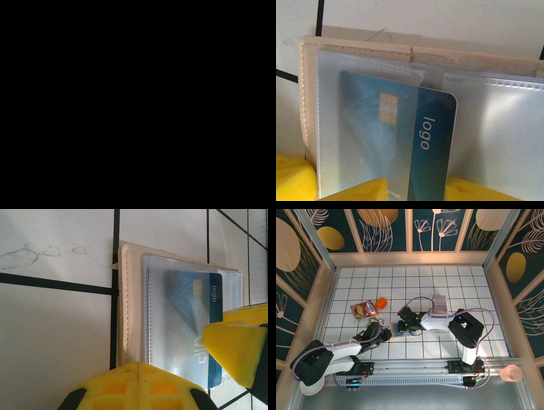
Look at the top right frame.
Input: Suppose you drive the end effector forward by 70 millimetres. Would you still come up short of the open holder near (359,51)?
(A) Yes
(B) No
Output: B
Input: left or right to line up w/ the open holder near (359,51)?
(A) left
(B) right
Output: A
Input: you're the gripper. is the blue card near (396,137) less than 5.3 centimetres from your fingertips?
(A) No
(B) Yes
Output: B
